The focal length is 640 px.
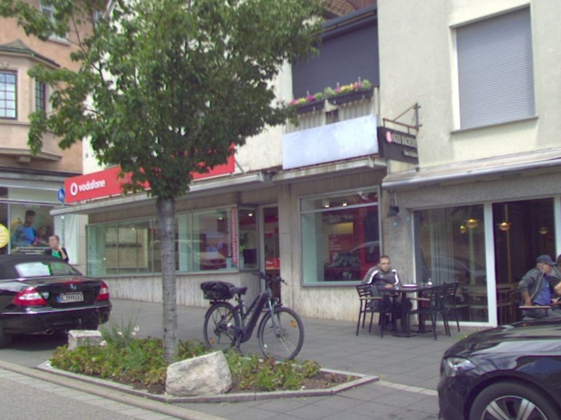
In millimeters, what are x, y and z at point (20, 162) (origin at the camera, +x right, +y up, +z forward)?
(-8294, 1458, 20885)

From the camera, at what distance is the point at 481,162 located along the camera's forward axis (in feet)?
34.4

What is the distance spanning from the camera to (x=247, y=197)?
14406 mm

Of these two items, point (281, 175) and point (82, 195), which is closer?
point (281, 175)

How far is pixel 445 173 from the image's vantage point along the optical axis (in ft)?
35.1

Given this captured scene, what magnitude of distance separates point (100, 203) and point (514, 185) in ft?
40.2

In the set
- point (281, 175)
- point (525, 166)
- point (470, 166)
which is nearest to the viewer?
point (525, 166)

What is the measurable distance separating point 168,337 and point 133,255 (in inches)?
542

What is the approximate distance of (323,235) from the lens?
14.4 metres

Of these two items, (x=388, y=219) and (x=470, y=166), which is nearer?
(x=470, y=166)

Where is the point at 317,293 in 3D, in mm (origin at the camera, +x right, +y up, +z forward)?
(772, -1651, 12985)

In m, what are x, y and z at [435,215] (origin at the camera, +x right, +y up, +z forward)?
(2.96, -0.11, 12.16)

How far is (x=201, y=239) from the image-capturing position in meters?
16.2

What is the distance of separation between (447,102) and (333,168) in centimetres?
231

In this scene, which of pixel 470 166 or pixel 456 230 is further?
pixel 456 230

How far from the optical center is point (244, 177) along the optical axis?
12.9 meters

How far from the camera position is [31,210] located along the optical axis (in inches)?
857

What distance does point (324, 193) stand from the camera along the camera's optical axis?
1289 cm

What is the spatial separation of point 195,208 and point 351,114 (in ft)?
16.2

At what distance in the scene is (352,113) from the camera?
492 inches

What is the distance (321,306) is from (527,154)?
500 cm

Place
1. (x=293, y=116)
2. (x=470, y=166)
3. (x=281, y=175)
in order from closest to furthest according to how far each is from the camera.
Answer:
(x=293, y=116), (x=470, y=166), (x=281, y=175)

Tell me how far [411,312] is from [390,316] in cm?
80
